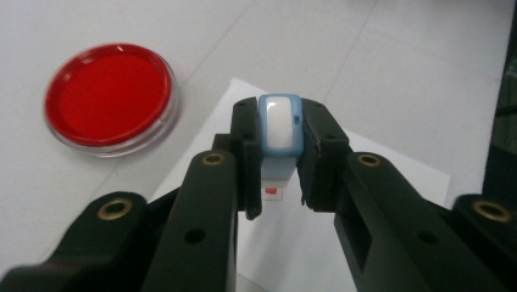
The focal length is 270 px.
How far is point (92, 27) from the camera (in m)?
0.203
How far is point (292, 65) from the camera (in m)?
0.194
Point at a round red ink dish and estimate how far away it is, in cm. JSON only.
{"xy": [110, 97], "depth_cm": 16.3}
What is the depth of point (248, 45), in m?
0.201
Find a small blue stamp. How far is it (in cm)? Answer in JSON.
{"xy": [279, 124], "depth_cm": 10.2}
